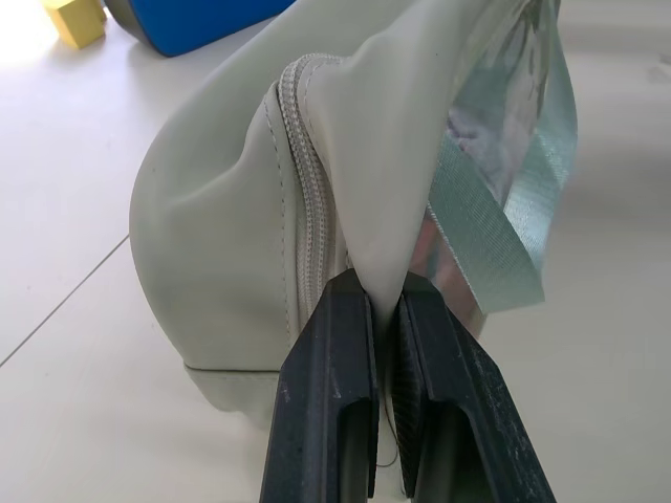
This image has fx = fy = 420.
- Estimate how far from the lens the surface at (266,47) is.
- 11.5 centimetres
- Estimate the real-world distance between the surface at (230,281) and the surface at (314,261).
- 2.2 centimetres
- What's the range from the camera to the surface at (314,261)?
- 10.0 centimetres
